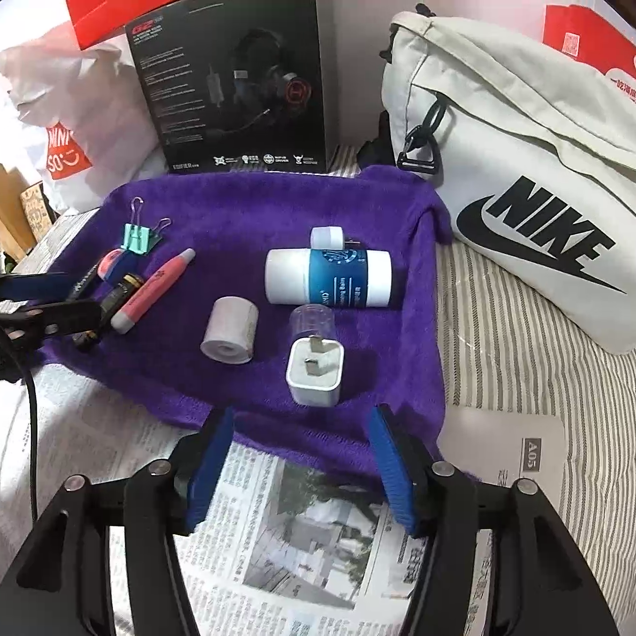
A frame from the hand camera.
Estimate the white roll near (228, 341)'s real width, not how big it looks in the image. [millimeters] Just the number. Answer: 28
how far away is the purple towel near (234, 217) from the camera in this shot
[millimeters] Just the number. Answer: 259
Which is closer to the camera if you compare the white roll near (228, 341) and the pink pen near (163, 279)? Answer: white roll
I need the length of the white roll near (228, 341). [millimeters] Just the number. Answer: 40
